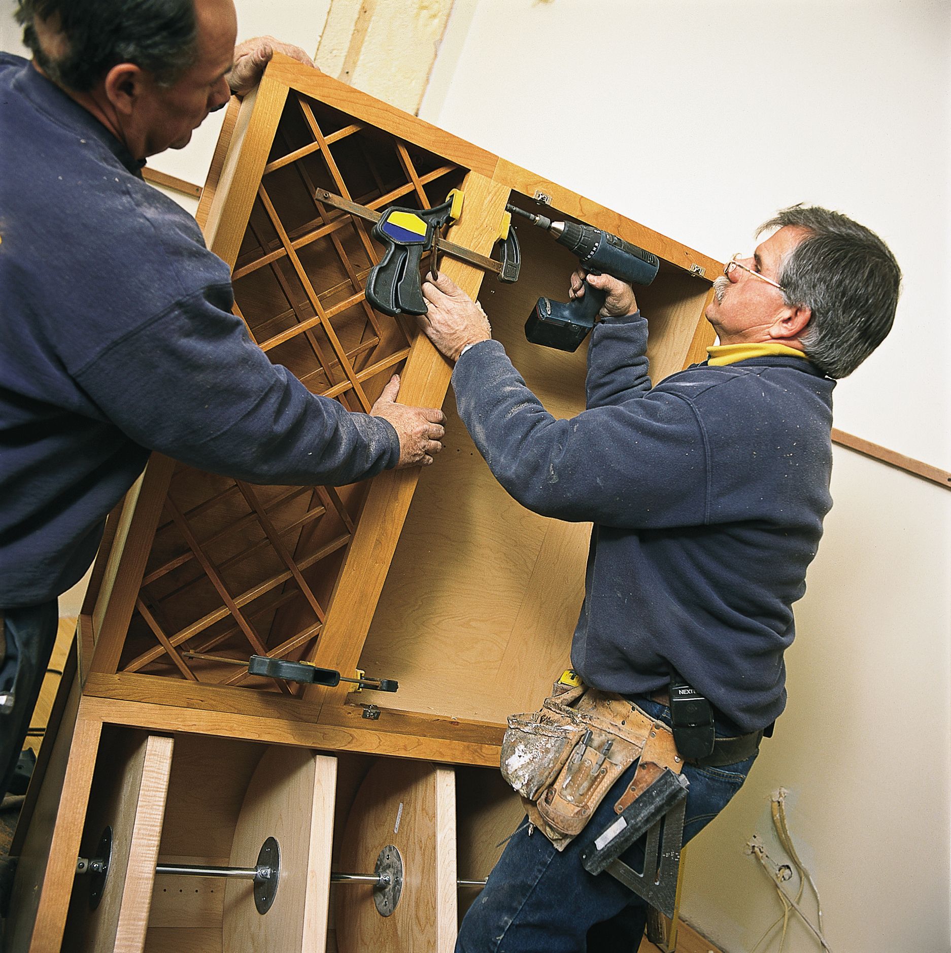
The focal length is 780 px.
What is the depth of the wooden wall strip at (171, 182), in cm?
238.9
